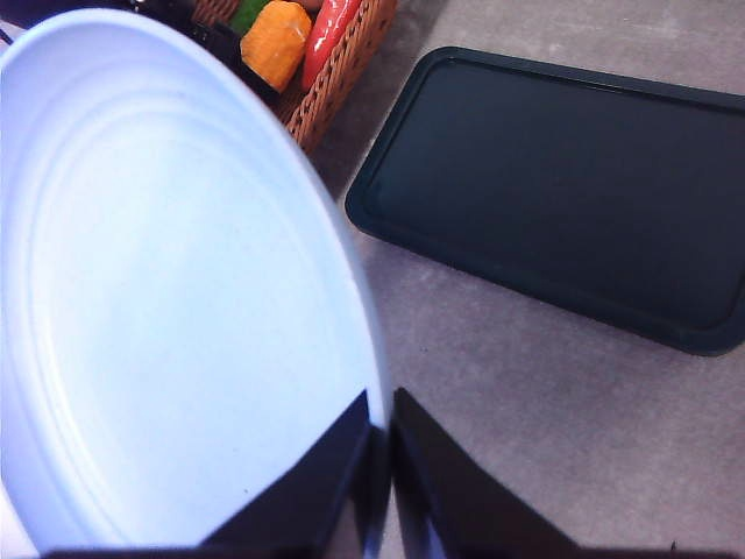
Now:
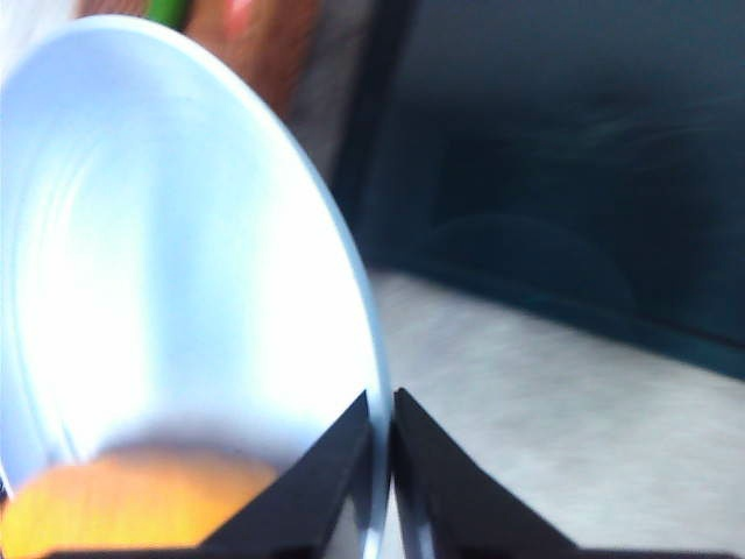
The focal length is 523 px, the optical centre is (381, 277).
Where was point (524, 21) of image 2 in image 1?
[520, 111]
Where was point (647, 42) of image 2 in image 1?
[590, 138]
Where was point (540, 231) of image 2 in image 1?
[511, 230]
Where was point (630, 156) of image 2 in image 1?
[571, 196]
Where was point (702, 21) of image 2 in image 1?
[621, 134]
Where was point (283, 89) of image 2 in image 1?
[338, 110]
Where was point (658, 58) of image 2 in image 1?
[594, 148]
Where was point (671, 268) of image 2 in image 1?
[586, 260]
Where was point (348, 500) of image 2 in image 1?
on the gripper
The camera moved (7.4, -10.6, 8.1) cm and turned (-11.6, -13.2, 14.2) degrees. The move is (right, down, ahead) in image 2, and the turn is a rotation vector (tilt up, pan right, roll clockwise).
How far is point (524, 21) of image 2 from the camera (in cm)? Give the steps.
Same point in image 1: (520, 111)
Lens distortion: small
Corrected for the turn = (520, 111) rotated by (11.6, 13.2, -14.2) degrees = (611, -90)
Parallax in y = -90 - 21 = -111 px
Pixels from centre = -90 - 277 = -367 px
Depth = (focal length * move down - pixels from centre * move ahead) / parallax = (523 * (-10.6) - (-367) * 8.1) / (-111) = (-5543.8 - (-2972.7)) / (-111) = -2571.1 / (-111) = 23.2 cm
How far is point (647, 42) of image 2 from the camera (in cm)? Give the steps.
Same point in image 1: (590, 138)
Lens distortion: small
Corrected for the turn = (590, 138) rotated by (11.6, 13.2, -14.2) degrees = (708, -88)
Parallax in y = -88 - 42 = -130 px
Pixels from centre = -88 - 277 = -365 px
Depth = (focal length * move down - pixels from centre * move ahead) / parallax = (523 * (-10.6) - (-365) * 8.1) / (-130) = (-5543.8 - (-2956.5)) / (-130) = -2587.3 / (-130) = 19.9 cm
